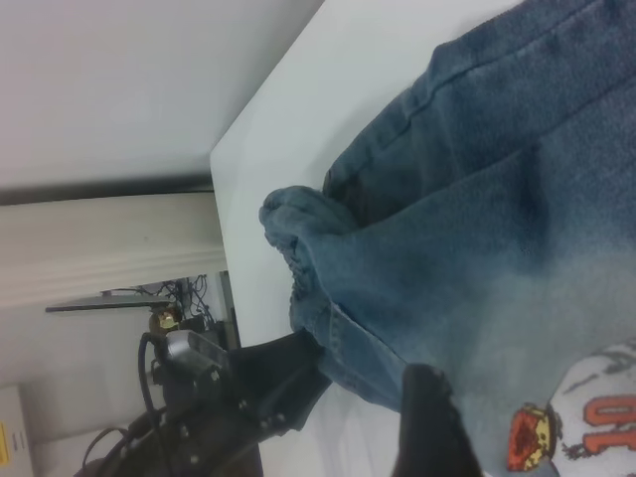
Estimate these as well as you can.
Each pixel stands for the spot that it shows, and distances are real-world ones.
- point <260, 78> distance from point <142, 47>: 140 mm
- nearest pick (point <270, 145>, point <137, 26>): Point <137, 26>
- nearer the camera, point <486, 123> or point <170, 65>: Point <486, 123>
- point <137, 26>–point <388, 160> distance: 238 mm
- point <260, 78> depth value: 623 mm
- point <486, 123>–point <270, 145> distance: 349 mm
- depth order point <388, 160> vs point <142, 47> - farther: Point <142, 47>
